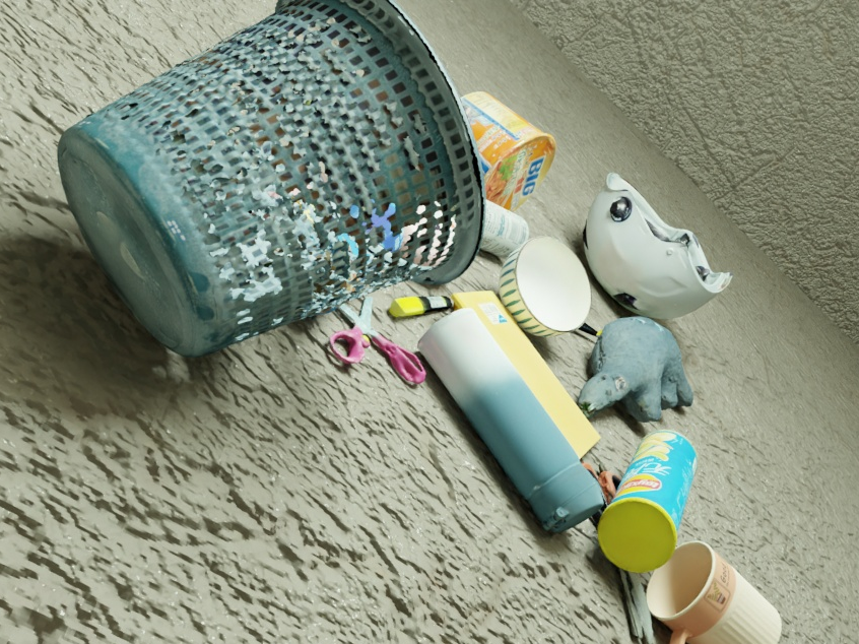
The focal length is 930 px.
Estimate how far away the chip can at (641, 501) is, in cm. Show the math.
Edges: (685, 436), (619, 568)
Actual size parallel to the image plane ≈ 14.6 cm
Size in pixels = √((685 - 619)² + (568 - 436)²) = 148 px
Distance from the camera = focal length × actual size / size in pixels = 930 × 14.6 / 148 = 91.7 cm
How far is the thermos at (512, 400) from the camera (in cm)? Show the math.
Edges: (451, 311), (593, 514)
Actual size parallel to the image plane ≈ 22.5 cm
Size in pixels = √((593 - 451)² + (514 - 311)²) = 248 px
Distance from the camera = focal length × actual size / size in pixels = 930 × 22.5 / 248 = 84.4 cm
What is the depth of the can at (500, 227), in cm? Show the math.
Edges: (482, 213), (529, 238)
Actual size parallel to the image plane ≈ 6.4 cm
Size in pixels = √((529 - 482)² + (238 - 213)²) = 53 px
Distance from the camera = focal length × actual size / size in pixels = 930 × 6.4 / 53 = 112.3 cm
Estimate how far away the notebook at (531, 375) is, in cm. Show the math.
Edges: (466, 292), (593, 446)
Actual size parallel to the image plane ≈ 20.9 cm
Size in pixels = √((593 - 466)² + (446 - 292)²) = 200 px
Distance from the camera = focal length × actual size / size in pixels = 930 × 20.9 / 200 = 97.2 cm
